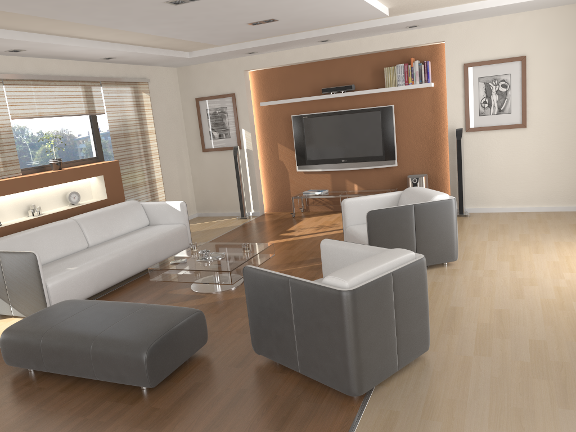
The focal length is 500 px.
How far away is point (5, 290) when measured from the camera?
14.7 ft

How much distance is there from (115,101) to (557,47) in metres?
5.73

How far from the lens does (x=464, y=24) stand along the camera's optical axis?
6.41m

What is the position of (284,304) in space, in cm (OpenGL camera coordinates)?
(-2, -53, -297)

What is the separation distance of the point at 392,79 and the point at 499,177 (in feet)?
6.46

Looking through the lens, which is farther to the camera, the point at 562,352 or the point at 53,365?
the point at 53,365

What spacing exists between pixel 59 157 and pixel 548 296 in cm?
568

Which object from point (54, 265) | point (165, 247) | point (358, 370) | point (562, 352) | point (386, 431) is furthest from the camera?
point (165, 247)

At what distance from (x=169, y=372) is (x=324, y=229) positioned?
3924mm

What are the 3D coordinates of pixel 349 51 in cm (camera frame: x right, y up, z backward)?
(86, 233, -705)

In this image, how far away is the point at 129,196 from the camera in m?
7.12

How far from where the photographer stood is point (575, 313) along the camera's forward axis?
3.53 meters

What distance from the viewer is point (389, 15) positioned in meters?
5.87

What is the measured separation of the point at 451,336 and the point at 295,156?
5046mm

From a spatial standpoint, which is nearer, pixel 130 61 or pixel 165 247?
pixel 165 247

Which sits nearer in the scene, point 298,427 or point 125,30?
point 298,427

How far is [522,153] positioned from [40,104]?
19.6ft

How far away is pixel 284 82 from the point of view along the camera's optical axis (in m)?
7.79

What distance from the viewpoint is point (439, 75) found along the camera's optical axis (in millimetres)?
6892

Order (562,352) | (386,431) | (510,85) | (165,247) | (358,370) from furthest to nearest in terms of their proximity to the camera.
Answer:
1. (510,85)
2. (165,247)
3. (562,352)
4. (358,370)
5. (386,431)

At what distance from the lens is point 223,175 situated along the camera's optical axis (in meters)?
8.32

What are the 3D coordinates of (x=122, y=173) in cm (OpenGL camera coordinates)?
(-232, 60, -700)

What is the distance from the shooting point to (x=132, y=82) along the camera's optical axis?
23.6ft
